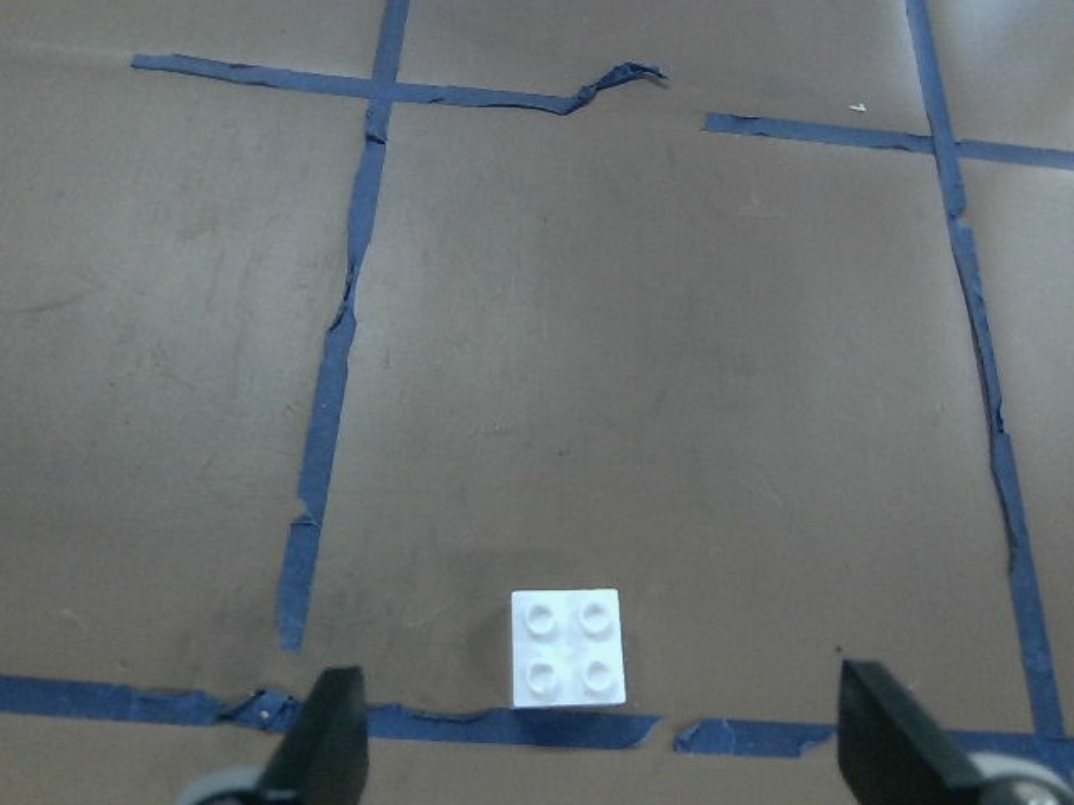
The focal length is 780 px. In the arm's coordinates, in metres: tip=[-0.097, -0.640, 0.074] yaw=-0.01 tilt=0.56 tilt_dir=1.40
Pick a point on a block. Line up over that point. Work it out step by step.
Block: pixel (564, 629)
Going straight down, the gripper lands at: (563, 707)
Gap right in the picture ≈ 0.002 m
Gap up in the picture ≈ 0.021 m
Picture right, in the arm's axes = (cos(yaw), sin(yaw)) = (cos(-0.01), sin(-0.01)) = (1.000, -0.010)
Picture up, in the arm's axes = (-sin(yaw), cos(yaw)) = (0.010, 1.000)
Move = gap right · picture right + gap up · picture up = 0.002 · (1.000, -0.010) + 0.021 · (0.010, 1.000) = (0.002, 0.021) m
Goal = tip + move = (-0.097, -0.640) + (0.002, 0.021) = (-0.095, -0.619) m
Distance to move = √(0.002² + 0.021²) = 0.021 m
Lined up already (within 0.02 m)? 0.021 ≥ 0.02, so no
